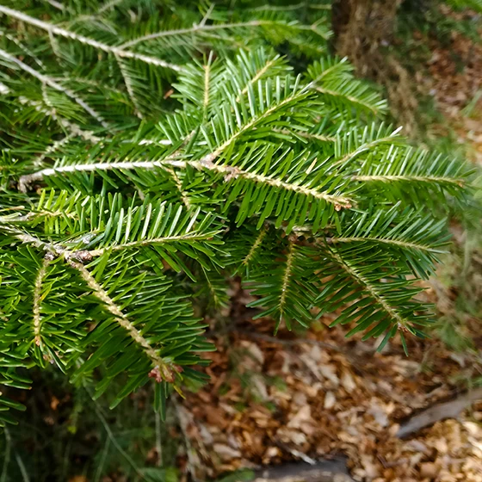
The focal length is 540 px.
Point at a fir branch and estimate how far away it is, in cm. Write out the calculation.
Location: (123, 320)
Endpoints: (71, 260), (171, 380)
Span in the image = sqrt((171 - 71)^2 + (380 - 260)^2) = 156 px
True span: about 8.5 cm
Distance from the camera = focal length * true span / span in the image = 540 * 8.5 / 156 = 29.4 cm
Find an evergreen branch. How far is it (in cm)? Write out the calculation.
Location: (218, 27)
Endpoints: (120, 46), (324, 33)
Span in the image = sqrt((324 - 120)^2 + (46 - 33)^2) = 204 px
True span: about 20.2 cm
Distance from the camera = focal length * true span / span in the image = 540 * 20.2 / 204 = 53.5 cm
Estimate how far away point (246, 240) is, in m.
0.350
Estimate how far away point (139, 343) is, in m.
0.287
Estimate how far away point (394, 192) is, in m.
0.372
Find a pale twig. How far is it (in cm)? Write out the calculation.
Location: (39, 301)
Endpoints: (35, 343), (44, 258)
Span in the image = sqrt((44 - 35)^2 + (343 - 258)^2) = 85 px
True span: about 4.7 cm
Distance from the camera = focal length * true span / span in the image = 540 * 4.7 / 85 = 29.9 cm
